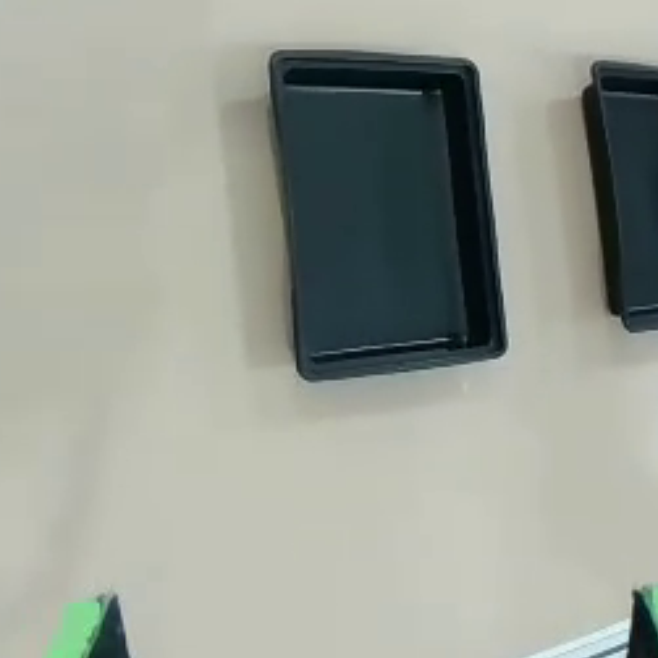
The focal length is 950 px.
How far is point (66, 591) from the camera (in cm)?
48.1
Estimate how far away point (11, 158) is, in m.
0.479
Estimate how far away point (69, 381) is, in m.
0.489
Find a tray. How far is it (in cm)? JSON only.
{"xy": [381, 132], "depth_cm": 58.0}
